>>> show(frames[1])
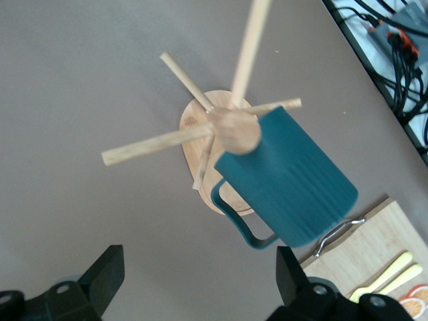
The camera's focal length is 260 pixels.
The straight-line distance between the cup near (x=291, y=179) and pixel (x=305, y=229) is 1.6 inches.
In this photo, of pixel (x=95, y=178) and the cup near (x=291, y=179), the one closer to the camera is the cup near (x=291, y=179).
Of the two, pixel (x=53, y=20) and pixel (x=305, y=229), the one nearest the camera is pixel (x=305, y=229).
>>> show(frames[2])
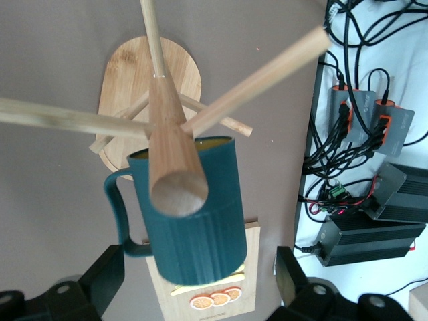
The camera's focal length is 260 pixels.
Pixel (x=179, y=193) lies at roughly 4.2 inches from the camera.
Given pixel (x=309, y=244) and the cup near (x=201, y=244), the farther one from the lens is pixel (x=309, y=244).
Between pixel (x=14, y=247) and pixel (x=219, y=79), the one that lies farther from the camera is pixel (x=14, y=247).
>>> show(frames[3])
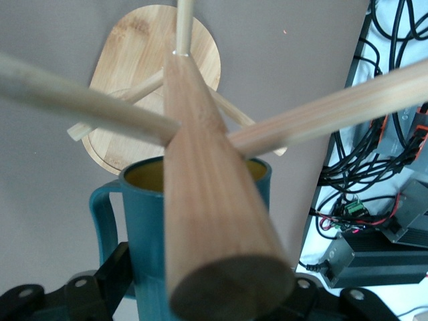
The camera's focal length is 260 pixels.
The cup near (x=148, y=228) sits 3.8 inches from the camera.
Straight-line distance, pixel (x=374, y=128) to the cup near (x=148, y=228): 13.9 inches.
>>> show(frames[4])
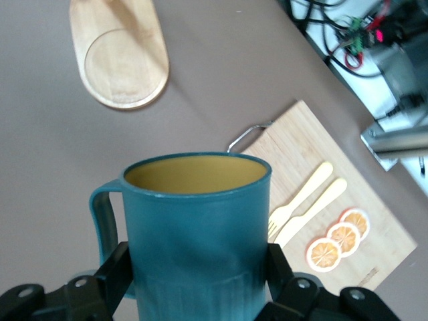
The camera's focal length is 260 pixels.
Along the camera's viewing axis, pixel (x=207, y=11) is 17.1 inches out.
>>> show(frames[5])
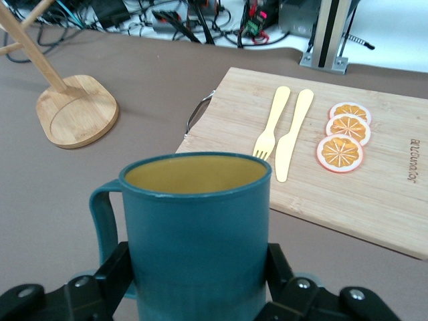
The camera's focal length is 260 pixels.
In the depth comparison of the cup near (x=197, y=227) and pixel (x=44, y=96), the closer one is the cup near (x=197, y=227).
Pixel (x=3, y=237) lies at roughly 14.3 inches from the camera.
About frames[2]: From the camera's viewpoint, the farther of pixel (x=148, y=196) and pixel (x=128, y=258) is pixel (x=128, y=258).
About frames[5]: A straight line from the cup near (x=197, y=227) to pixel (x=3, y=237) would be 15.9 inches long.
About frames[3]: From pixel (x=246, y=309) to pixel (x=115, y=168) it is 12.3 inches.
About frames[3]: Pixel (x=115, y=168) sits 13.6 inches from the camera.
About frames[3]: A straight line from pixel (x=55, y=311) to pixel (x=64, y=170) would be 11.1 inches long.
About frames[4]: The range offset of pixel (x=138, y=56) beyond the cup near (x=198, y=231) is 12.0 inches.
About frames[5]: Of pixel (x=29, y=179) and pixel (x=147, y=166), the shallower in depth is pixel (x=147, y=166).
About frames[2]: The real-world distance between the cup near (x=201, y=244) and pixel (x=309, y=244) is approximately 21.9 inches.
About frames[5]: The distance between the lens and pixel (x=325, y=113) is 15.3 inches.
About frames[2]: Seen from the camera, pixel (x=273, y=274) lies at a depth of 26.2 inches.
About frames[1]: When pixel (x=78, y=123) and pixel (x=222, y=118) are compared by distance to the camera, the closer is pixel (x=222, y=118).
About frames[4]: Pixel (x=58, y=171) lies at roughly 15.5 inches from the camera.
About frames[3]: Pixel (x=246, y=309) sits 2.8 inches from the camera.
